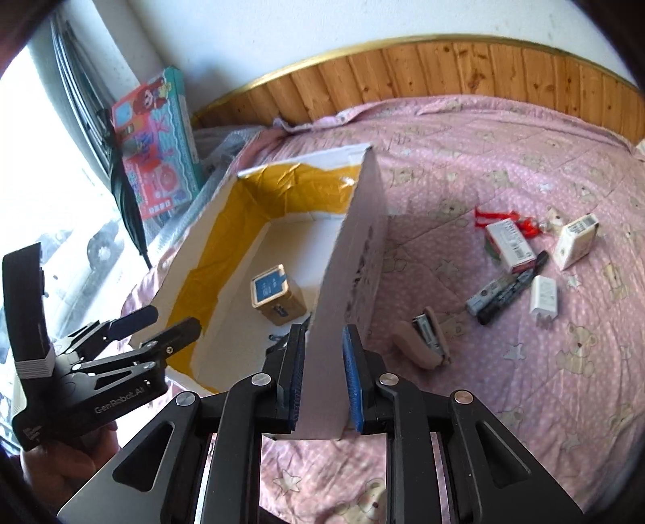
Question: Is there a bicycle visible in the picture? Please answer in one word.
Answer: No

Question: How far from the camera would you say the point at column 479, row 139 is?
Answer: Around 0.395 m

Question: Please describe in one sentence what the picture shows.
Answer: A black gripper is held over a bed with a pink patterned cover, on which an open white box containing a small tan and blue box sits beside several small items.

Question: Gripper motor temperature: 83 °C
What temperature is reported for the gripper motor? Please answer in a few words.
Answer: 83 °C

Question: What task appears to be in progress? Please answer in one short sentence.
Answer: Small items appear to be being moved into or out of an open box on a bed.

